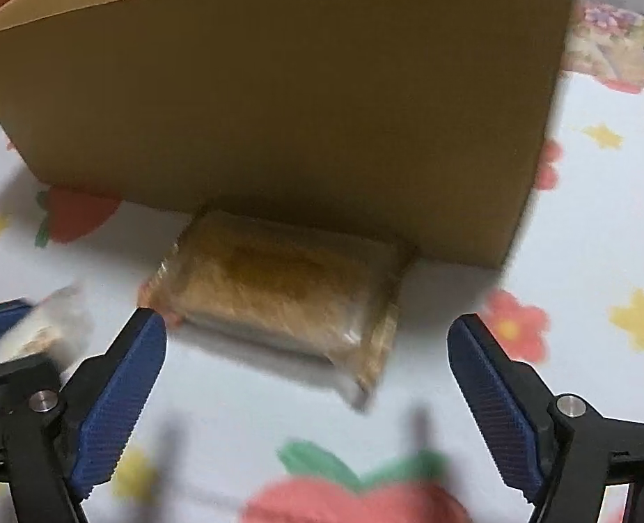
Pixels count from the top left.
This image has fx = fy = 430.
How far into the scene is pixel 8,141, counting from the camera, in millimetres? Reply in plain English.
Pixel 8,141 lies at roughly 304 mm from the camera.
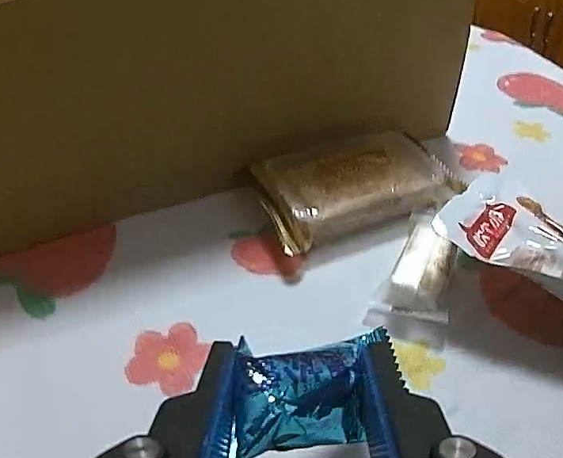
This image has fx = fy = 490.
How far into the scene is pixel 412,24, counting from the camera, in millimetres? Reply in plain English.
Pixel 412,24 lies at roughly 225 mm from the camera.
